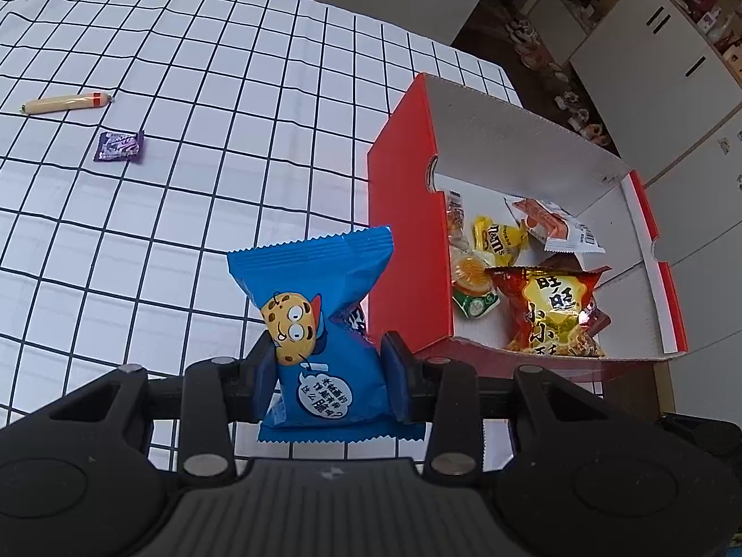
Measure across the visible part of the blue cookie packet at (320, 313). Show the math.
Actual size ≈ 6.7 cm
Edge pixels: (308, 240), (342, 440)
Apparent size = √((342 - 308)² + (440 - 240)²) = 203 px
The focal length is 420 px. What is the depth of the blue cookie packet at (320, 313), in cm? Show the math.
Depth = focal length × actual size / apparent size = 420 × 6.7 / 203 = 13.9 cm
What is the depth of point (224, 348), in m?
0.276
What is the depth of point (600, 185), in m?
0.407
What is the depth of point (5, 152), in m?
0.280
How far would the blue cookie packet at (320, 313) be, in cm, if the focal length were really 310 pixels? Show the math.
Depth = focal length × actual size / apparent size = 310 × 6.7 / 203 = 10.2 cm
